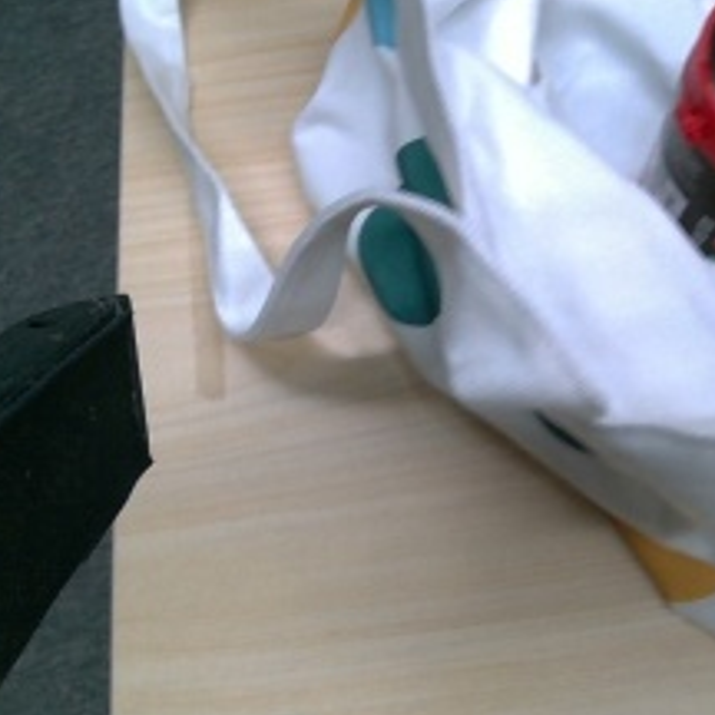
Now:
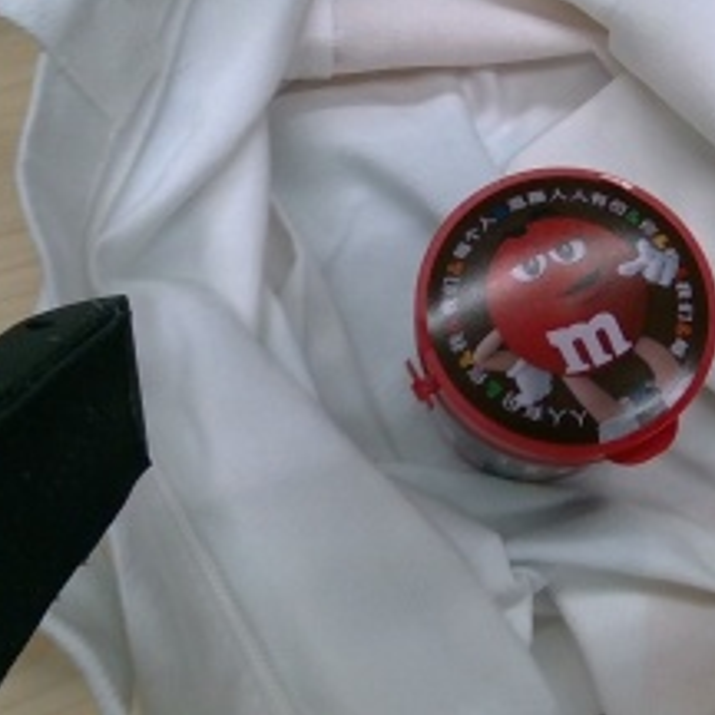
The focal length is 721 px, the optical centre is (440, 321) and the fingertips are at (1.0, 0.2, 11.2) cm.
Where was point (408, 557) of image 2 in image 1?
[669, 254]
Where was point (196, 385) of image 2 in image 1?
[489, 115]
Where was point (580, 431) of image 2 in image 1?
out of view
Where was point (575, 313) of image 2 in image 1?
out of view
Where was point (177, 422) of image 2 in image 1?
[471, 139]
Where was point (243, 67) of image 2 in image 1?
out of view
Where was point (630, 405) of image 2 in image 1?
out of view
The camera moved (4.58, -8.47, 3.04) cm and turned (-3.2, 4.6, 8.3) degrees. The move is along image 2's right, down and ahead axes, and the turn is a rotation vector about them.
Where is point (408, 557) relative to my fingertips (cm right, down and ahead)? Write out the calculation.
Same point in image 1: (669, 254)
Lens distortion: small
With the camera's turn undone = (669, 254) rotated by (3.2, -4.6, -8.3) degrees = (594, 187)
Parallax in y = 187 − 557 = -370 px
Pixels from centre = 187 − 321 = -134 px
Depth = (focal length × move down − pixels from centre × move ahead) / parallax = (721 × (-8.47) − (-134) × 3.04) / (-370) = (-6106.87 − (-407.36)) / (-370) = -5699.51 / (-370) = 15.4 cm
Right of the camera = (x − centre x) × depth / focal length = (408 − 440) × 15.4 / 721 = -0.7 cm
Down from the camera = (y − centre y) × depth / focal length = (557 − 321) × 15.4 / 721 = 5.0 cm
From the fingertips = (right, down, depth) − fingertips = (-0.7, 5.0, 15.4) − (1.0, 0.2, 11.2) = (-1.7, 4.8, 4.2) cm
Between the fingers? no
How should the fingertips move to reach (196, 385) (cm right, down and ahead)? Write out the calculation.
Same point in image 1: (489, 115)
Lens distortion: small
With the camera's turn undone = (489, 115) rotated by (3.2, -4.6, -8.3) degrees = (398, 70)
Parallax in y = 70 − 385 = -315 px
Pixels from centre = 70 − 321 = -251 px
Depth = (focal length × move down − pixels from centre × move ahead) / parallax = (721 × (-8.47) − (-251) × 3.04) / (-315) = (-6106.87 − (-763.04)) / (-315) = -5343.83 / (-315) = 17.0 cm
Right of the camera = (x − centre x) × depth / focal length = (196 − 440) × 17.0 / 721 = -5.8 cm
Down from the camera = (y − centre y) × depth / focal length = (385 − 321) × 17.0 / 721 = 1.5 cm
From the fingertips = (right, down, depth) − fingertips = (-5.8, 1.5, 17.0) − (1.0, 0.2, 11.2) = (-6.8, 1.3, 5.8) cm
Between the fingers? no
